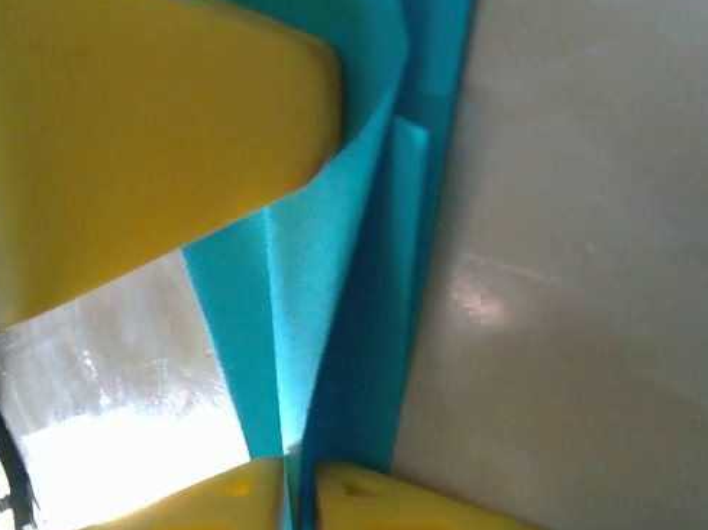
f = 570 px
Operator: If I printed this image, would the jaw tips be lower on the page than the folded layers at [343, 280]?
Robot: yes
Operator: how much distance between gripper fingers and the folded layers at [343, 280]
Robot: 3.9 centimetres
